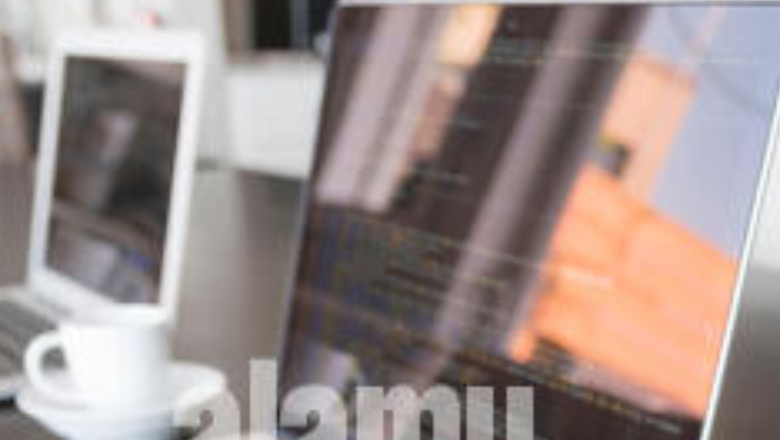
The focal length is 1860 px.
Measure the second white cup located at (105, 358) for me, longest side.
a) 259 mm
b) 168 mm
c) 110 mm
d) 71 mm
Answer: d) 71 mm
Camera-to-second white cup located at (105, 358) range?
a) 100 mm
b) 210 mm
c) 923 mm
d) 440 mm
Answer: c) 923 mm
